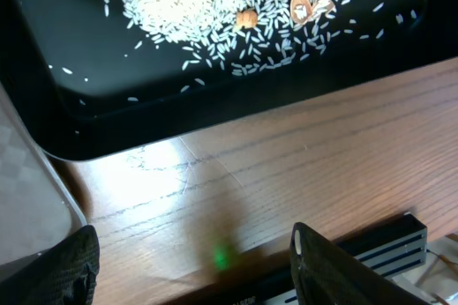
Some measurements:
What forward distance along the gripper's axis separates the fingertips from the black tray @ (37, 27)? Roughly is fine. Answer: 10 centimetres
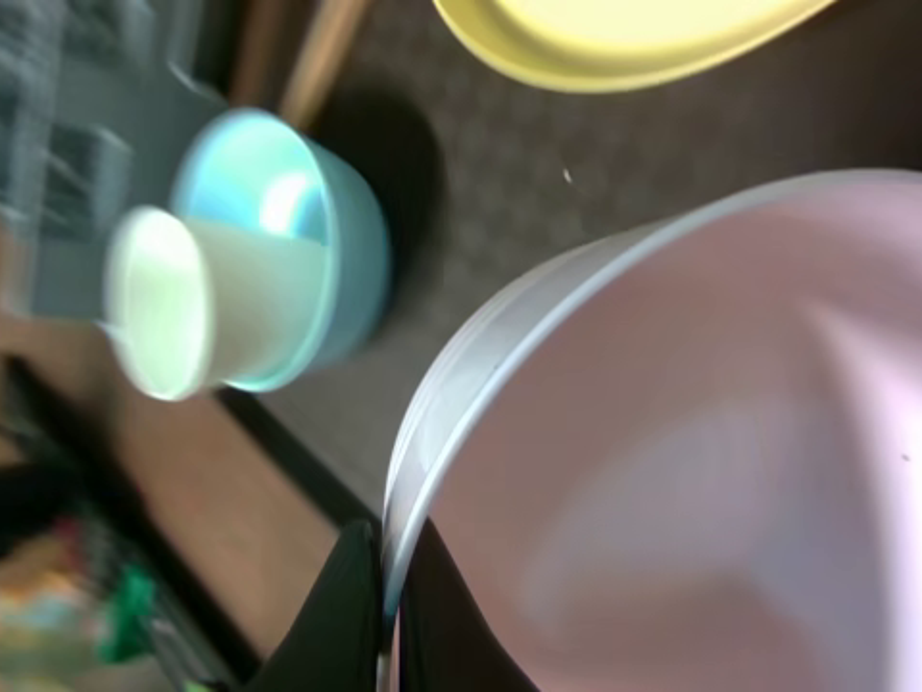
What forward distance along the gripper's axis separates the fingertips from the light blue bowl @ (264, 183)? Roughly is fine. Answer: 25 centimetres
